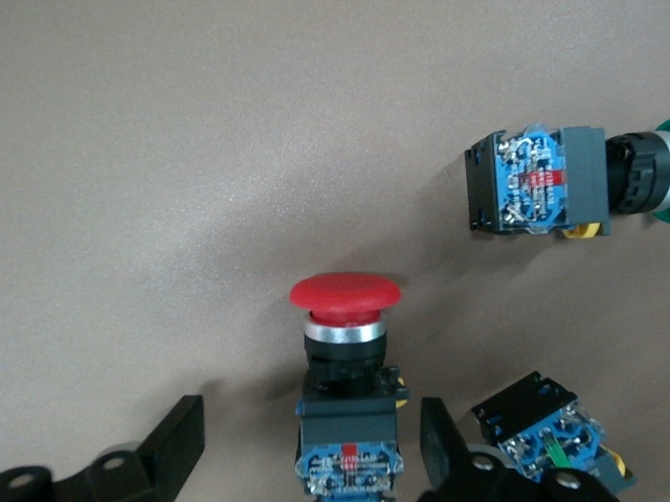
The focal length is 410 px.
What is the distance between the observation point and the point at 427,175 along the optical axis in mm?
163

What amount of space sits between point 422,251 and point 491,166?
0.043m

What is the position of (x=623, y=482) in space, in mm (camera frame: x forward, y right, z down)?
(144, 102, 81)

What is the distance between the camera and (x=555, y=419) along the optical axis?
0.144 m

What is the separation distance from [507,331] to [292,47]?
0.143m

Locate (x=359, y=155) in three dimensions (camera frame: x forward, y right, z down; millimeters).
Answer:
(161, 8, -40)

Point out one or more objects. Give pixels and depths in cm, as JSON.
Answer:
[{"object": "red button", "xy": [347, 313], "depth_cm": 13.5}]

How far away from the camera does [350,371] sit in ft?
0.447

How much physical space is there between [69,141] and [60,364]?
87 mm

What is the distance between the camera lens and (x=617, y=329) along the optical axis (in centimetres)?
17.1

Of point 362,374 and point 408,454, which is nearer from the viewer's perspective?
point 362,374

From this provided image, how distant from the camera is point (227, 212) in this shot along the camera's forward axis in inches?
6.27

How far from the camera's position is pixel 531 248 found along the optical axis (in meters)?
0.167

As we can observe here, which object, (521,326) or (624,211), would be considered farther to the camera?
(521,326)

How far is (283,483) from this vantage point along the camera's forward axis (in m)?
0.166

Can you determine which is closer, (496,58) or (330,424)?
(330,424)

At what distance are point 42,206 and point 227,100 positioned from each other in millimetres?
82

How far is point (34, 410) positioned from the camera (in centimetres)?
15.9
